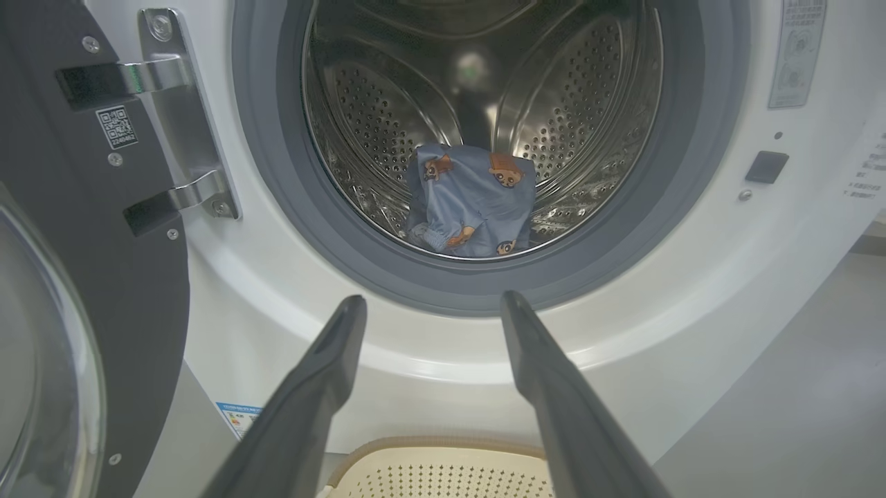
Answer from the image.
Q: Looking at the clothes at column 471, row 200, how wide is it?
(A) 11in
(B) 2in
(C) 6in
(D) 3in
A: (C) 6in
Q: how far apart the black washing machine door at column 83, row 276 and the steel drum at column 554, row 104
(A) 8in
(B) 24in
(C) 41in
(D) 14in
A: (B) 24in
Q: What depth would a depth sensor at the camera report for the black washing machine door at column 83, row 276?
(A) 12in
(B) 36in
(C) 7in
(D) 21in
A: (C) 7in
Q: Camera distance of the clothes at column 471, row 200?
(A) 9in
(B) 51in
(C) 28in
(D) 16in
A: (D) 16in
